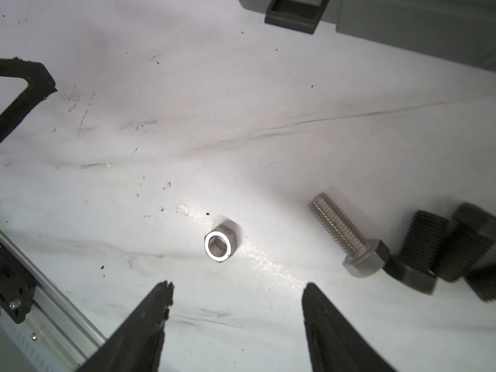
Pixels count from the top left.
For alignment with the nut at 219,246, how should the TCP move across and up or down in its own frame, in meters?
It's 0.01m left and 0.04m down in the gripper's frame.
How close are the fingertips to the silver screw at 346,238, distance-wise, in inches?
It's 3in.
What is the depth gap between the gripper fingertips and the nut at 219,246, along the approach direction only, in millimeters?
Estimated 67mm.
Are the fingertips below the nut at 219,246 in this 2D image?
Yes.
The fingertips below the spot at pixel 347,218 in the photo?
Yes.
